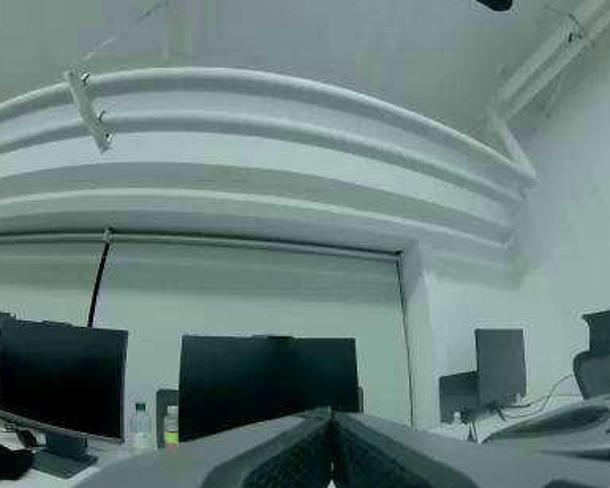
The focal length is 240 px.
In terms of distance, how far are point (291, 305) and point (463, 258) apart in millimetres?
1227

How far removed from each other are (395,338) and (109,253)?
5.458ft

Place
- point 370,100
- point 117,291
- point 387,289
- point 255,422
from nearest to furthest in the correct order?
point 255,422
point 370,100
point 117,291
point 387,289

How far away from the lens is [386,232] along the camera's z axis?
1.313m

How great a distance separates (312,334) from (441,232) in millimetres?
1064

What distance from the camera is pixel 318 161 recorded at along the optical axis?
1324 millimetres

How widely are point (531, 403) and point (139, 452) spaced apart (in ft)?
6.194

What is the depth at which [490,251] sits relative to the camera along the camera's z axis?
1.601 m

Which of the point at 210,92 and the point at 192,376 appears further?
the point at 210,92

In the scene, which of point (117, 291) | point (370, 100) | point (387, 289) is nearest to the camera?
point (370, 100)

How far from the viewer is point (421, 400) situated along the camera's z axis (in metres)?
0.967

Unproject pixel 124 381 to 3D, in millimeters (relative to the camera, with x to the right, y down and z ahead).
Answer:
(-504, 338, 498)

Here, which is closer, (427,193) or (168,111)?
(168,111)

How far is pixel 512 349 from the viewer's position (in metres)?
0.961

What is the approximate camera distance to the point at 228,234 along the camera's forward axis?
127.6 cm

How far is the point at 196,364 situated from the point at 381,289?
1.097 metres

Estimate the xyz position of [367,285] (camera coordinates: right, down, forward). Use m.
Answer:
(0.367, 0.235, 1.355)

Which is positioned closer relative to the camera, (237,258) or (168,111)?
(168,111)

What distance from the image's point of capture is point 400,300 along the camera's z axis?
4.441 ft

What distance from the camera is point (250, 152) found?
1236 millimetres

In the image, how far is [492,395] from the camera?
787 mm

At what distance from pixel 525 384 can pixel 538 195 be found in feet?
4.919

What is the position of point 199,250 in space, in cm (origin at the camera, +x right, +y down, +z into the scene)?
(-55.7, 1.9, 124.3)
